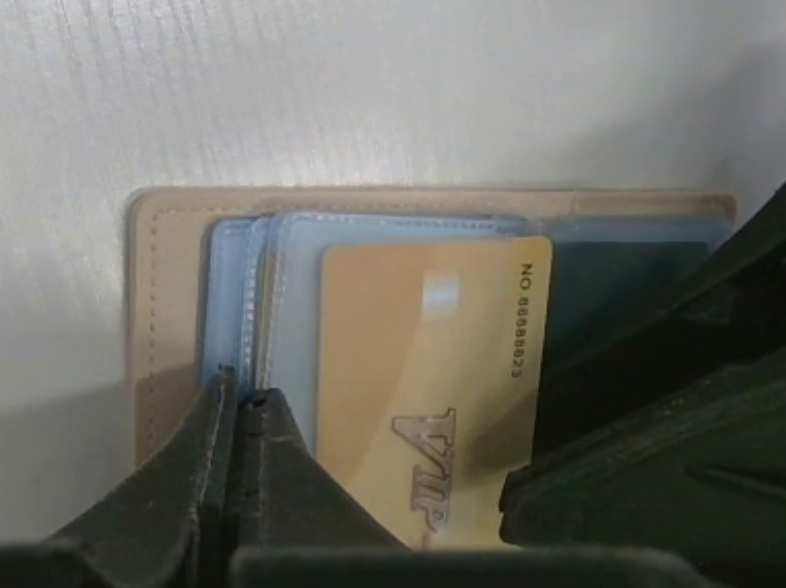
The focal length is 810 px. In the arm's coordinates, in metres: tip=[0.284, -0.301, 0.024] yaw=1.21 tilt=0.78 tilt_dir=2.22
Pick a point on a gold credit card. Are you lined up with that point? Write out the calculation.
Gold credit card: pixel (432, 331)
Where the gripper would land if lowered straight down: (234, 392)
Offset right in the image ≈ 0.035 m
Offset up in the image ≈ 0.011 m
Image right, in the arm's axes = (cos(yaw), sin(yaw)) = (cos(1.21), sin(1.21)) = (0.353, 0.936)
Image up, in the arm's axes = (-sin(yaw), cos(yaw)) = (-0.936, 0.353)
Move = offset right * image right + offset up * image up = 0.035 * (0.353, 0.936) + 0.011 * (-0.936, 0.353) = (0.002, 0.037) m
Target = tip + move = (0.284, -0.301) + (0.002, 0.037) = (0.286, -0.264) m
Length of the move = sqrt(0.002^2 + 0.037^2) = 0.037 m
Lined up (within 0.02 m)? 0.037 >= 0.02, so no
